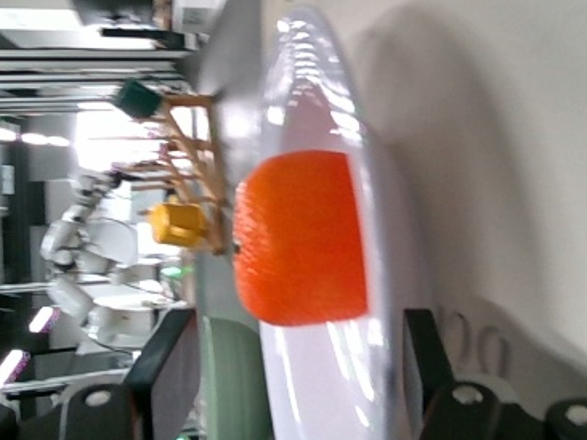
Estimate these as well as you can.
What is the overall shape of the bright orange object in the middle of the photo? Rounded, with one flattened side
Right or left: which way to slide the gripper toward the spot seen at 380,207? right
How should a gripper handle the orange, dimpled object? Grip it gently around its sides so it isn't squashed or dropped.
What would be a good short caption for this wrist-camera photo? Gripper view of an orange object on a shiny surface
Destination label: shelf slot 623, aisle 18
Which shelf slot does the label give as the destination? Slot 623
